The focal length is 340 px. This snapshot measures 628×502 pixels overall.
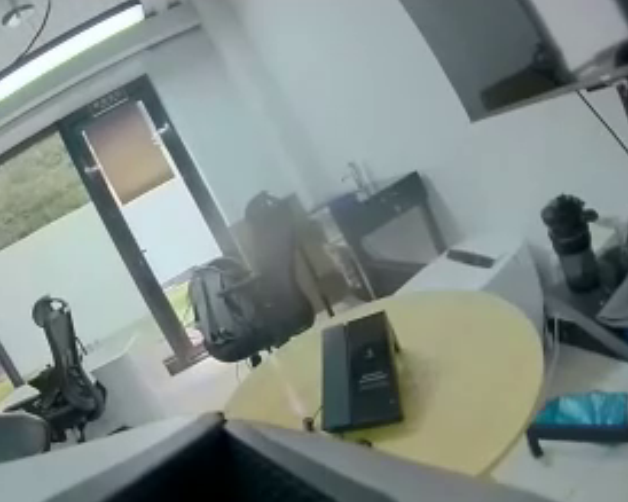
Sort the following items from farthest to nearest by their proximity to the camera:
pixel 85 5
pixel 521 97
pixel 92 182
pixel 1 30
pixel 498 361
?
pixel 92 182 > pixel 85 5 > pixel 1 30 > pixel 521 97 > pixel 498 361

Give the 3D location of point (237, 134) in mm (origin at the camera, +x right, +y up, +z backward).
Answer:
(-560, 898, -2496)

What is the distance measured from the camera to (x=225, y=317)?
148.2cm

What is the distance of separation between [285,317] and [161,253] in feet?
4.993

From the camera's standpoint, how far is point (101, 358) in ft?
6.414

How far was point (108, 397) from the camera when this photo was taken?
181.1 cm

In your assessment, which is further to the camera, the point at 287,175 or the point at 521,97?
the point at 287,175

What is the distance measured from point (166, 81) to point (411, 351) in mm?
2634

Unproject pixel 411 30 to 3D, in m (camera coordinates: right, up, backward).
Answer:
(0.372, 0.755, -1.105)

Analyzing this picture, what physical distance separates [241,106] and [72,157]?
4.789 feet

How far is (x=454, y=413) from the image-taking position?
410 mm

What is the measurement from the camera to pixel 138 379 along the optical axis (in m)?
1.926

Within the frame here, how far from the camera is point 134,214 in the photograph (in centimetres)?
250.4

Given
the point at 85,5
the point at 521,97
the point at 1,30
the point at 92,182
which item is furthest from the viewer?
the point at 92,182

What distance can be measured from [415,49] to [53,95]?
2458 millimetres

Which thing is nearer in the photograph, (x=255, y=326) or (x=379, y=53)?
(x=379, y=53)

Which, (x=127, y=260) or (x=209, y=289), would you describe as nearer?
(x=209, y=289)

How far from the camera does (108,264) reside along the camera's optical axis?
8.014 ft

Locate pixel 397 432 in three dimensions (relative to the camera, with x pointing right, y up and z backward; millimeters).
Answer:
(113, -227, -423)

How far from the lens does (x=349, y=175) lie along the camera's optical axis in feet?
6.329

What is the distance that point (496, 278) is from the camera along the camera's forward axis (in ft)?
3.593

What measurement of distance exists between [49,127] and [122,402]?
2.273m

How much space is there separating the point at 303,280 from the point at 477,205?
131.0 centimetres
